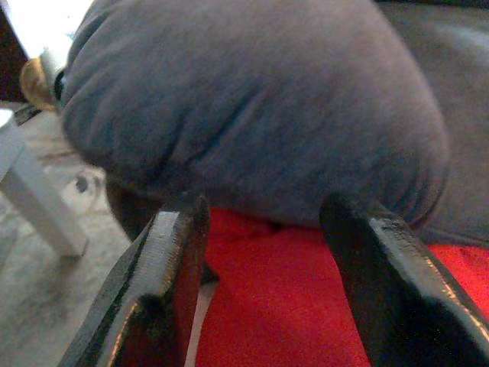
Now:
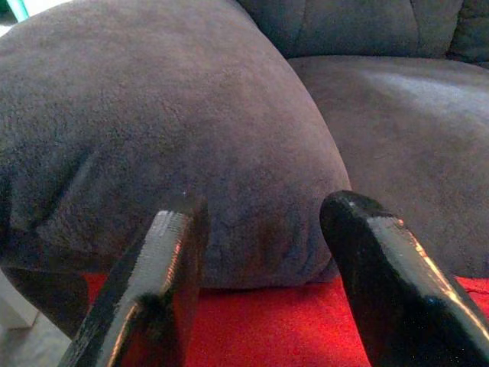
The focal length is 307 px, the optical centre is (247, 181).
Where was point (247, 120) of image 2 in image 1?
[382, 70]
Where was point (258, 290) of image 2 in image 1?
hidden
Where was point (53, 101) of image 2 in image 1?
[217, 40]
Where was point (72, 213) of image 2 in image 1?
[232, 149]
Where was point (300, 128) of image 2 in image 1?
[420, 82]
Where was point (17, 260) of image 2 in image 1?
[162, 189]
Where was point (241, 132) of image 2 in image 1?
[379, 82]
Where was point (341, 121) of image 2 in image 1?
hidden
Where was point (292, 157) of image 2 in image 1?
[418, 110]
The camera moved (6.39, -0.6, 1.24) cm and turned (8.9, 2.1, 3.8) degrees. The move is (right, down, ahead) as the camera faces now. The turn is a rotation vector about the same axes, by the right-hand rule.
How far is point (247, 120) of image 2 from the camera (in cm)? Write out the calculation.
In image 1: (382, 70)
Lens distortion: small
With the camera's turn undone = (382, 70) rotated by (-8.9, -2.1, -3.8) degrees = (358, 115)
Disparity in x = 358 - 247 = 111 px
Pixels from centre = 358 - 247 = 111 px
Depth = (focal length * move right - pixels from centre * move ahead) / disparity = (307 * 6.39 - 111 * 1.24) / 111 = (1961.73 - 137.64) / 111 = 1824.09 / 111 = 16.4 cm
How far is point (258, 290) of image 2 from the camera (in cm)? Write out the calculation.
In image 1: hidden, so can't triangulate
Depth: about 17.9 cm
